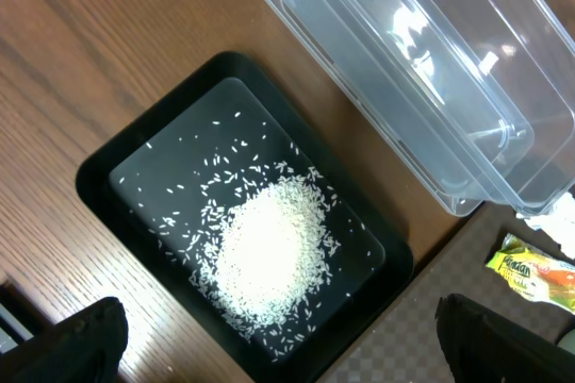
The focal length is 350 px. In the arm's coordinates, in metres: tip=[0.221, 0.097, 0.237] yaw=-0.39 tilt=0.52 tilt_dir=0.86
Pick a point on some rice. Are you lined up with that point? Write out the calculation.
Rice: pixel (272, 245)
Where the gripper would land: (232, 234)
Offset right in the picture ≈ 0.038 m
Offset up in the picture ≈ -0.011 m
Picture right, in the arm's axes = (cos(yaw), sin(yaw)) = (cos(-0.39), sin(-0.39)) = (0.925, -0.380)
Picture up, in the arm's axes = (-sin(yaw), cos(yaw)) = (0.380, 0.925)
Move = offset right * picture right + offset up * picture up = 0.038 * (0.925, -0.380) + (-0.011) * (0.380, 0.925) = (0.031, -0.025) m
New position = tip + move = (0.221, 0.097) + (0.031, -0.025) = (0.252, 0.072) m
Distance to move = sqrt(0.031^2 + (-0.025)^2) = 0.040 m
Lined up (within 0.02 m)? 0.040 >= 0.02, so no
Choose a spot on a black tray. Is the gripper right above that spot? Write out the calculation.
Black tray: pixel (149, 169)
Where the gripper would land: (232, 234)
Offset right in the picture ≈ -0.079 m
Offset up in the picture ≈ 0.061 m
Picture right, in the arm's axes = (cos(yaw), sin(yaw)) = (cos(-0.39), sin(-0.39)) = (0.925, -0.380)
Picture up, in the arm's axes = (-sin(yaw), cos(yaw)) = (0.380, 0.925)
Move = offset right * picture right + offset up * picture up = -0.079 * (0.925, -0.380) + 0.061 * (0.380, 0.925) = (-0.050, 0.086) m
New position = tip + move = (0.221, 0.097) + (-0.050, 0.086) = (0.171, 0.183) m
Distance to move = sqrt((-0.050)^2 + 0.086^2) = 0.099 m
Lined up (within 0.02 m)? 0.099 >= 0.02, so no
